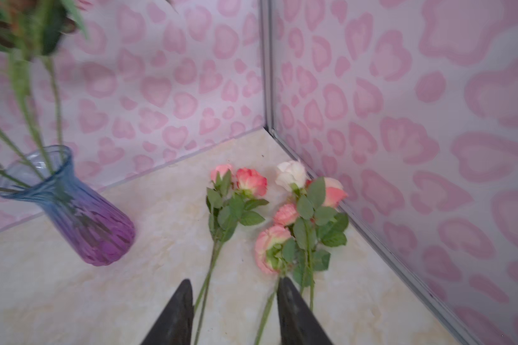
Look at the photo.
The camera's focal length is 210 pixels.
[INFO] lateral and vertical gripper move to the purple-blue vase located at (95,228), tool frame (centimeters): left 24.2 / down 16.9
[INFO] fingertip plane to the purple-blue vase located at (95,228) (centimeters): 23.3
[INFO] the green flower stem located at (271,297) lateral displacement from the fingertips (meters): right 0.063
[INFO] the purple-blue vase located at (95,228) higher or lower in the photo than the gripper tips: higher
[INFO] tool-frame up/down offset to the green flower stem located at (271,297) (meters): down 0.246
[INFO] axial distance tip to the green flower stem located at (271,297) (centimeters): 16.0
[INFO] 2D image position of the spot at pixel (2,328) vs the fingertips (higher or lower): lower
